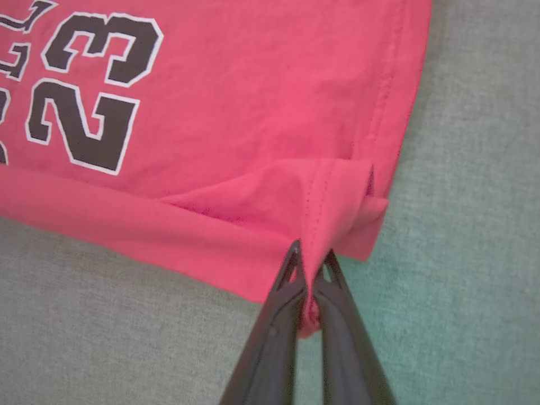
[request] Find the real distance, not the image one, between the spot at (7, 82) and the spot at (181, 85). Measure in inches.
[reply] roughly 5.3 inches
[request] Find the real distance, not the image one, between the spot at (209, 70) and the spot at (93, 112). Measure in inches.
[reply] roughly 2.9 inches
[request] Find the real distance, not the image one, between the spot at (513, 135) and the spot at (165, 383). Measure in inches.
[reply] roughly 9.0 inches
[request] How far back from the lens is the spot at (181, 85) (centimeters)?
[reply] The depth is 16.9 centimeters.
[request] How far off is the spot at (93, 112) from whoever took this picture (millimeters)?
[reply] 181 millimeters from the camera.
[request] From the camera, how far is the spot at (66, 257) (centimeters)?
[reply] I'd say 18.4 centimeters.
